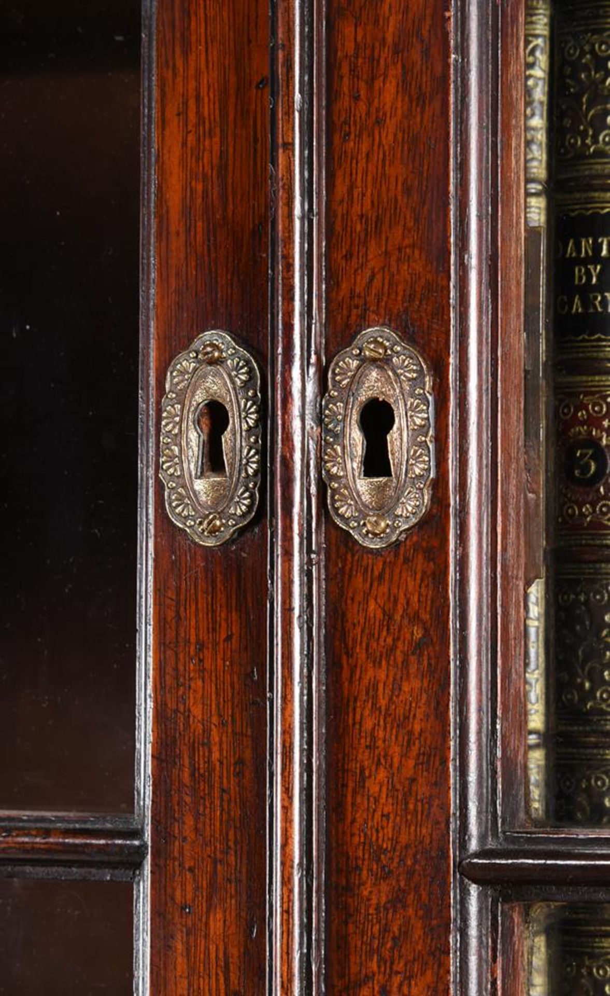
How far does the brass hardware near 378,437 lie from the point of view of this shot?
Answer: 55.6cm.
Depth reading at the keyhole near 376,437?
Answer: 55.6cm.
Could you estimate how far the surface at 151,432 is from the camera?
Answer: 57.9cm.
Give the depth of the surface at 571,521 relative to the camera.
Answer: 56.5cm.
